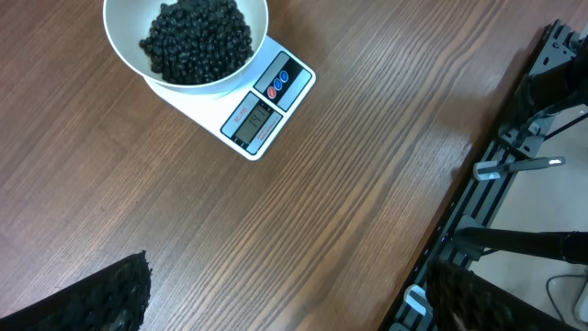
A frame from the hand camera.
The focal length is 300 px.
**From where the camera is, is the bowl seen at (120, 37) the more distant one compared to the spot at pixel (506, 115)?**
No

